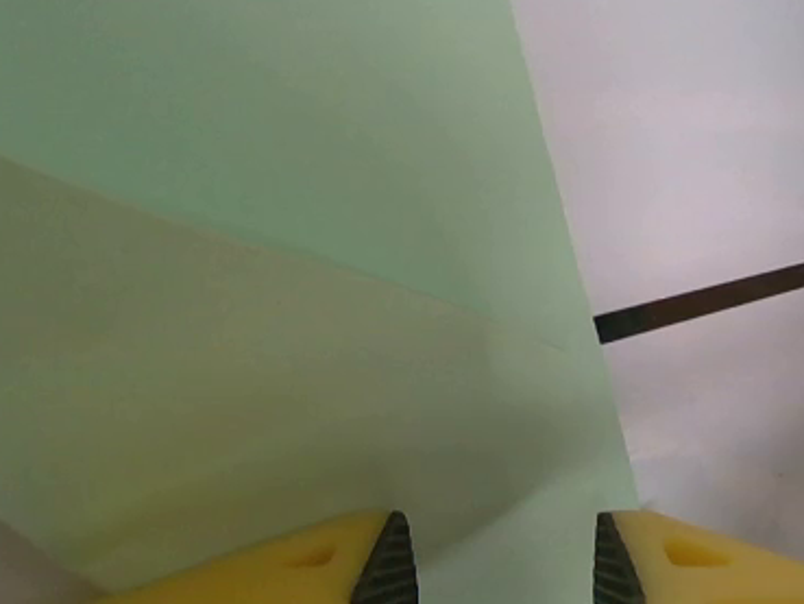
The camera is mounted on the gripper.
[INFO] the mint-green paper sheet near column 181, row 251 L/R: Left
